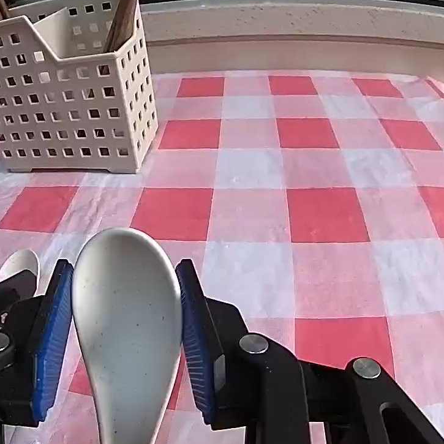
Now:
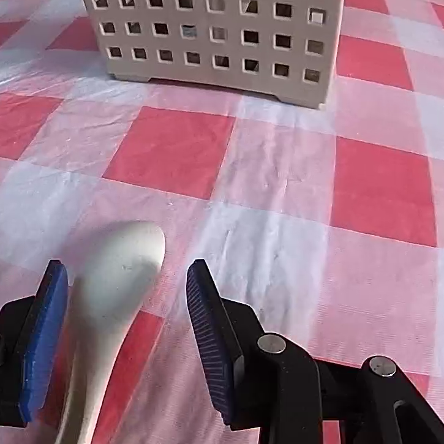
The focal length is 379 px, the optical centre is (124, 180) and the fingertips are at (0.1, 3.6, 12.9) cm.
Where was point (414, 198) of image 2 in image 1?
[196, 215]
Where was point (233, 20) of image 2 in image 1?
[68, 125]
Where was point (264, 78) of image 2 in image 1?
[96, 159]
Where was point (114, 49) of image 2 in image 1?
[7, 152]
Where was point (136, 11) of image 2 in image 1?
[15, 126]
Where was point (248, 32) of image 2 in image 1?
[79, 130]
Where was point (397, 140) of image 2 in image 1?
[192, 183]
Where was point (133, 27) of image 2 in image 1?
[15, 136]
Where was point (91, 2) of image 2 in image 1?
out of view
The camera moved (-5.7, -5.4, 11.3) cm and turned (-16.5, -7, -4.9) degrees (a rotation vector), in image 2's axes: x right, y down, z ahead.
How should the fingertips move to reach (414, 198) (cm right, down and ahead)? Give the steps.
Same point in image 1: (196, 215)
Lens distortion: too large to triangulate
Estimated depth ≈ 14.3 cm
Right of the camera ≈ 14.0 cm
Down from the camera ≈ 0.9 cm
From the fingertips = (right, down, depth) − fingertips = (14.0, 0.9, 14.3) − (0.1, 3.6, 12.9) = (13.9, -2.7, 1.4) cm
Is that point where the fingertips would close? no
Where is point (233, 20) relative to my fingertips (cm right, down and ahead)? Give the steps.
Same point in image 1: (68, 125)
Lens distortion: too large to triangulate
Estimated depth ≈ 17.4 cm
Right of the camera ≈ 5.5 cm
Down from the camera ≈ -8.1 cm
From the fingertips = (right, down, depth) − fingertips = (5.5, -8.1, 17.4) − (0.1, 3.6, 12.9) = (5.4, -11.7, 4.5) cm
Is that point where the fingertips would close? no
